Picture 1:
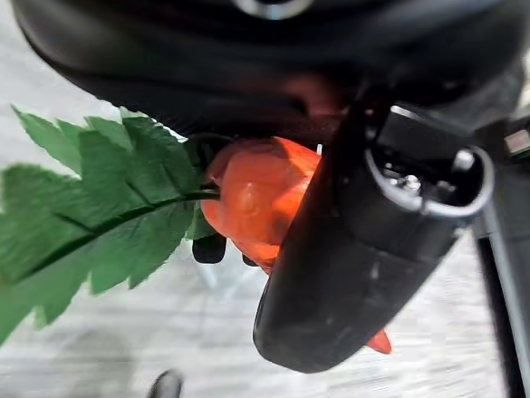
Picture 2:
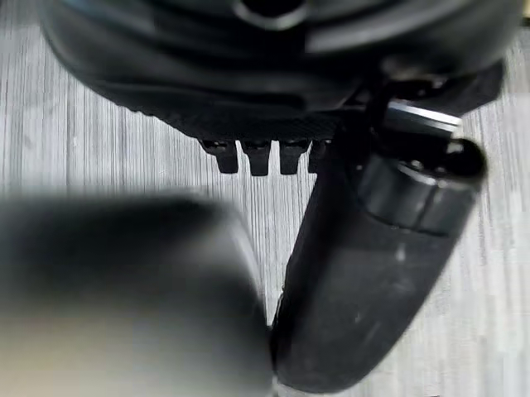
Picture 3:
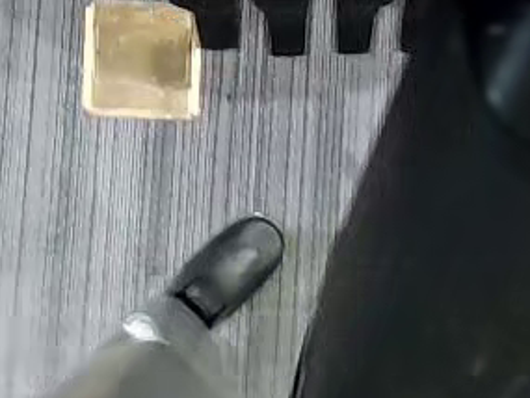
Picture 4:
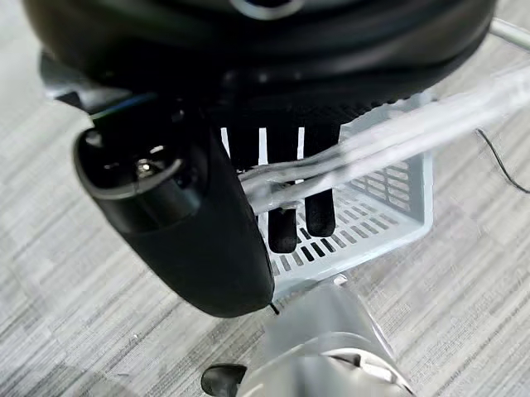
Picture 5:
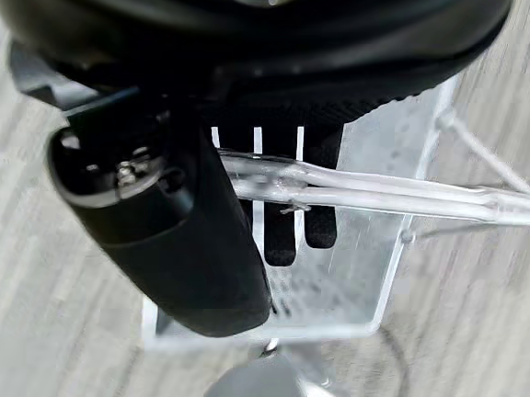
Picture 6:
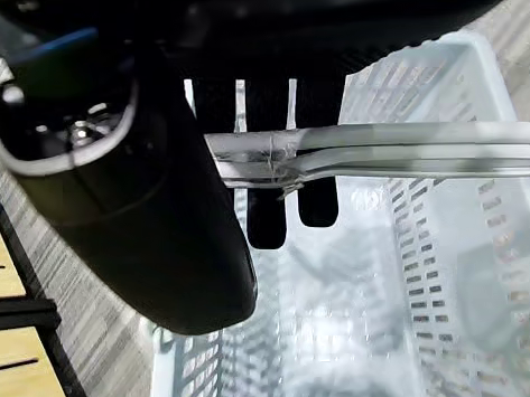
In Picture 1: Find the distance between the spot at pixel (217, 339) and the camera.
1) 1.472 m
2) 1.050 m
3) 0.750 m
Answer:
3
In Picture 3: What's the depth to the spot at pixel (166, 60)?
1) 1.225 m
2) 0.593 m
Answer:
2
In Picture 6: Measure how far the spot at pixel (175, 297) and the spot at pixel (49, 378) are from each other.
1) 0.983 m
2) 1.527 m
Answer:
1
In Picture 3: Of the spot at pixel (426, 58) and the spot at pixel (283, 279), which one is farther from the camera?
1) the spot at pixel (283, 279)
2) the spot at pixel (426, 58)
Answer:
1
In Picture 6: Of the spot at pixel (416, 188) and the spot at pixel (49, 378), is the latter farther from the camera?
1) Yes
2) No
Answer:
1
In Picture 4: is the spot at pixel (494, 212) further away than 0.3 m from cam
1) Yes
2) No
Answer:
1
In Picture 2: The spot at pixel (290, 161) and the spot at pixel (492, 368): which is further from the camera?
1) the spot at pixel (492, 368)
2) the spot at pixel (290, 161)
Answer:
1
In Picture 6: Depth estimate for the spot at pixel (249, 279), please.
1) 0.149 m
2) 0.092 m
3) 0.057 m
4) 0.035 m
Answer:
2
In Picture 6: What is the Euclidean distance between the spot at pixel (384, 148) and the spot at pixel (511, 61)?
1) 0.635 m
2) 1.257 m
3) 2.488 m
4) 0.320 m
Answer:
1
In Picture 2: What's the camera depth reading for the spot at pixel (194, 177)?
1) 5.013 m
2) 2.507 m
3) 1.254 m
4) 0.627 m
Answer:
4
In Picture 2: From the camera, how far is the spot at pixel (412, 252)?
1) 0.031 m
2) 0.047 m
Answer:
2
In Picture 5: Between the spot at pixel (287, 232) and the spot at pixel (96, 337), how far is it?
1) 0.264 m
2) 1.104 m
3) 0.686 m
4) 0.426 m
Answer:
3
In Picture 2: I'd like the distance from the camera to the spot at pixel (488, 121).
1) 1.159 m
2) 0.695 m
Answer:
2
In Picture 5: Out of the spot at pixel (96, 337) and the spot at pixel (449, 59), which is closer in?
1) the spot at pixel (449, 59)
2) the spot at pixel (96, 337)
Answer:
1
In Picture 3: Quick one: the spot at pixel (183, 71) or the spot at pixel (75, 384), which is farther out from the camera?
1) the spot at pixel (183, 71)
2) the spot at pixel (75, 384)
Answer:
1
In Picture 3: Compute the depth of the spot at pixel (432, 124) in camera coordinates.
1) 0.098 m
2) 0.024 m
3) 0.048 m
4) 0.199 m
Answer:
3
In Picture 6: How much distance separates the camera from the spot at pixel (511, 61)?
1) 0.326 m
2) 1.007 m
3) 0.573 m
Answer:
3
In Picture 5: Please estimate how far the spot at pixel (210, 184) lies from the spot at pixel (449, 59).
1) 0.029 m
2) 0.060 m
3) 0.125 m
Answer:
2
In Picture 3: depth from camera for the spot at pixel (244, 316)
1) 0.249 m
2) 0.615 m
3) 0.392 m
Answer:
2
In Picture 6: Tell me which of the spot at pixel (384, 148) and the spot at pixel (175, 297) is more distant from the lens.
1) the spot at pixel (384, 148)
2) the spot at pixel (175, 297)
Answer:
1
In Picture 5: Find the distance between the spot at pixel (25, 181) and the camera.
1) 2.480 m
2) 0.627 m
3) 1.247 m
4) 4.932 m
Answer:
2
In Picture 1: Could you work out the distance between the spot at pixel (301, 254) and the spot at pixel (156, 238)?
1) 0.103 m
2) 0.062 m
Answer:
2
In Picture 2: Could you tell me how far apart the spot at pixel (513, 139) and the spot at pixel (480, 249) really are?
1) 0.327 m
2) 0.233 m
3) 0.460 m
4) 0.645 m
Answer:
1
